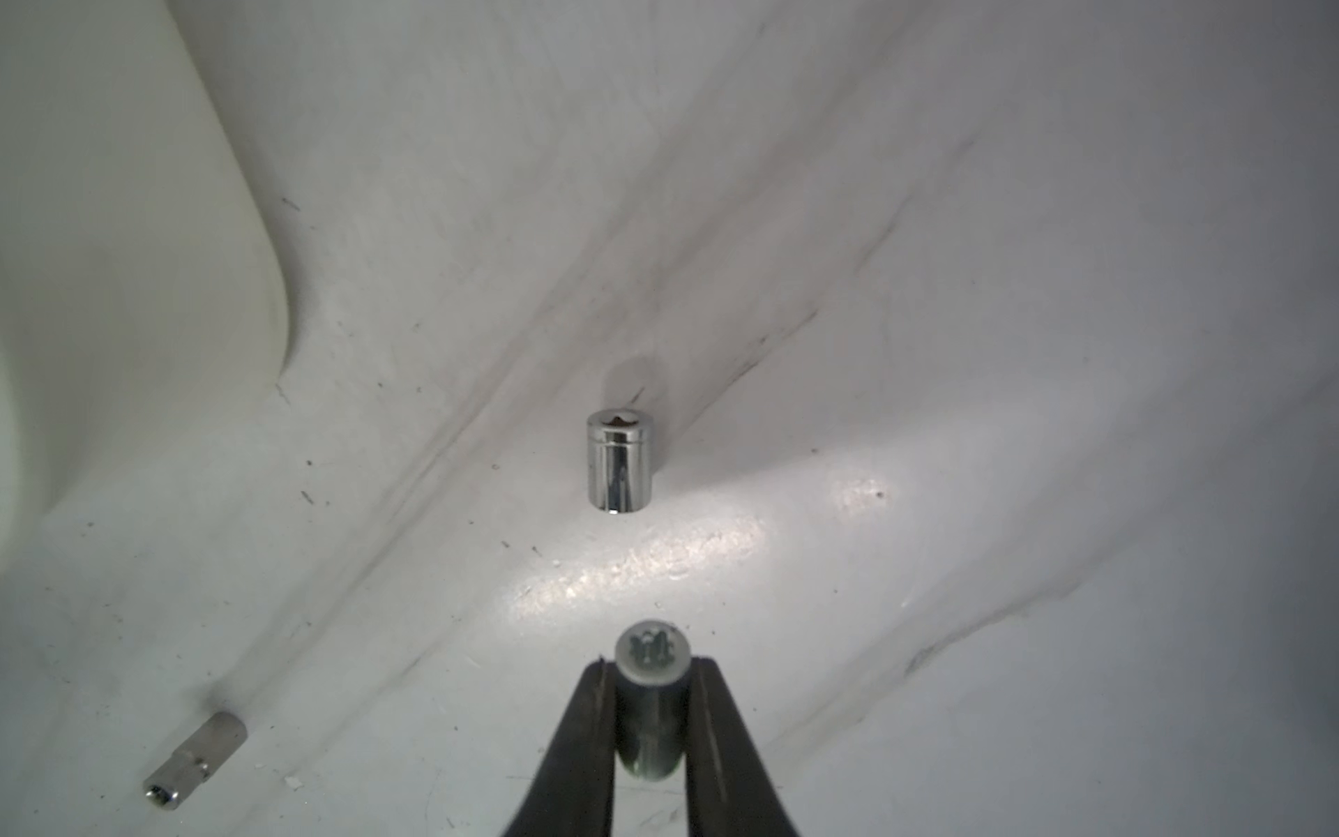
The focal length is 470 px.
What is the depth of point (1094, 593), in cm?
11.9
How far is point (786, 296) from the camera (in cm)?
10.9
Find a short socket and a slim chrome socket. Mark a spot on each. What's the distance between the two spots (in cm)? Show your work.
Short socket: pixel (621, 431), depth ≈ 11.1 cm
Slim chrome socket: pixel (192, 762), depth ≈ 16.7 cm
Difference in the image plane ≈ 19.2 cm
Depth difference = 16.7 - 11.1 = 5.6 cm
Distance = √(difference in the image plane² + depth difference²) = √(19.2² + 5.6²) = 20.0 cm
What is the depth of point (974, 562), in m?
0.122
